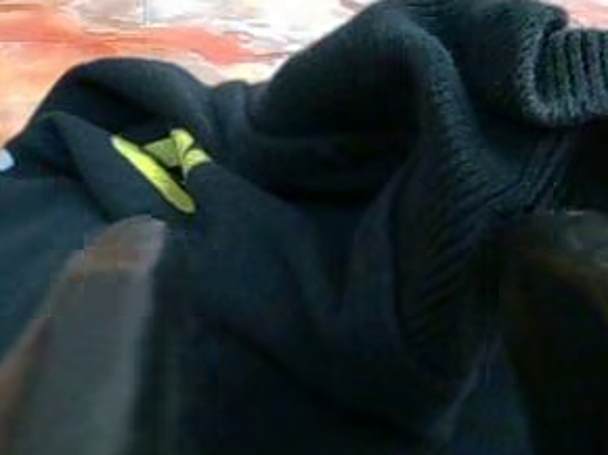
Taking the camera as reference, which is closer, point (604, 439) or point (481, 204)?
point (604, 439)

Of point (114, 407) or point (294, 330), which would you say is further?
point (294, 330)

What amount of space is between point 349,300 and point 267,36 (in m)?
0.379

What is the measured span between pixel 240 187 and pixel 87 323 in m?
0.078

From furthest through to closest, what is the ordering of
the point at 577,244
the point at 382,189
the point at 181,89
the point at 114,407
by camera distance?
the point at 181,89, the point at 382,189, the point at 577,244, the point at 114,407

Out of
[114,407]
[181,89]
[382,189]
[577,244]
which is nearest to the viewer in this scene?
[114,407]

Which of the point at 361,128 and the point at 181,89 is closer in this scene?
the point at 361,128

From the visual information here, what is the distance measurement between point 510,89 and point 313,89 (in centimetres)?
3.7

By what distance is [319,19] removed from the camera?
0.510 metres

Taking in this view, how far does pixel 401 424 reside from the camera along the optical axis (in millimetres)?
113

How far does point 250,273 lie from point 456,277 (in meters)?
0.039

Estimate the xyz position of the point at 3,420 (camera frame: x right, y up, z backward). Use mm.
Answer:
(-20, -13, -55)

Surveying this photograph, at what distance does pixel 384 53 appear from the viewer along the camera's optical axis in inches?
4.25

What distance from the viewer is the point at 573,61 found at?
9.4 centimetres

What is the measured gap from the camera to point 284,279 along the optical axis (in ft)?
0.404

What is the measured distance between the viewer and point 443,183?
0.095 metres

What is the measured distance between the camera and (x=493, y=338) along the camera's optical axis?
0.326ft

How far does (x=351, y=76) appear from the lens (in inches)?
4.54

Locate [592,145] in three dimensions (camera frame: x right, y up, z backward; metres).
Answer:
(0.031, 0.009, -0.094)

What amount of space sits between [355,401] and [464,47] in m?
0.047

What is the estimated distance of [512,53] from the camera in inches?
3.75

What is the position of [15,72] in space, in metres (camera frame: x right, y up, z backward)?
(-0.133, 0.072, -0.382)
